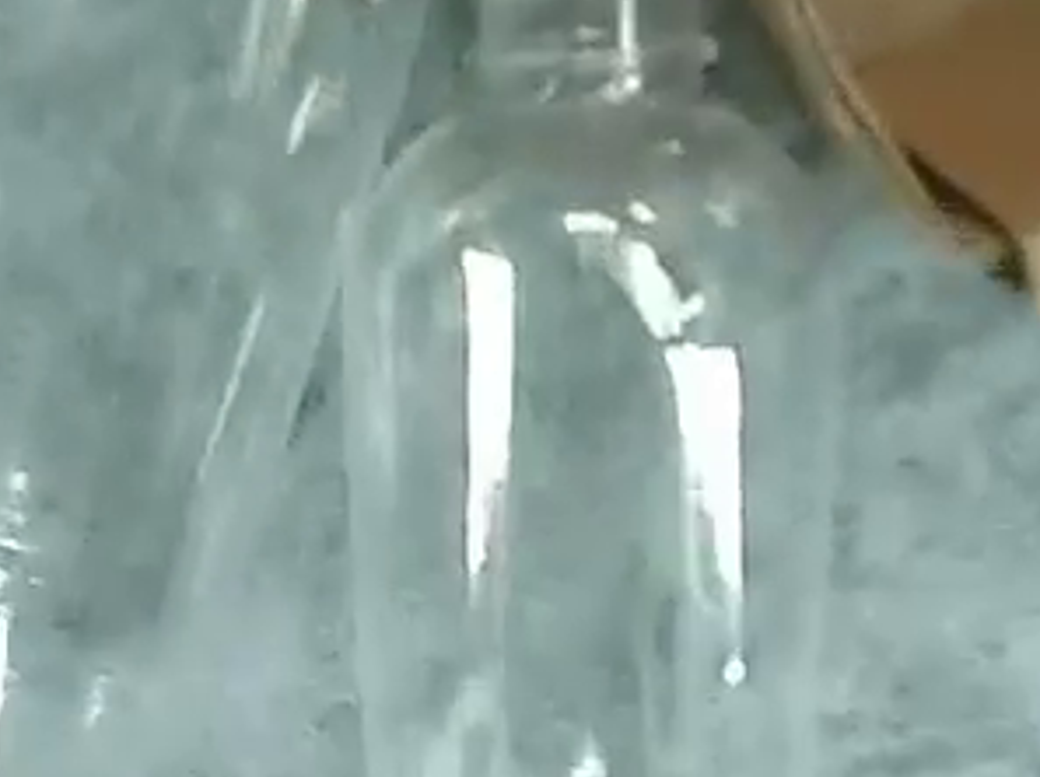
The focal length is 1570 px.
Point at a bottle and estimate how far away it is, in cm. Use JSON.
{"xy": [586, 309], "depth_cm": 15.6}
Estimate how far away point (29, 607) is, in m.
0.172
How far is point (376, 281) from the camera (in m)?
0.156
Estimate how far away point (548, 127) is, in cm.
14.9
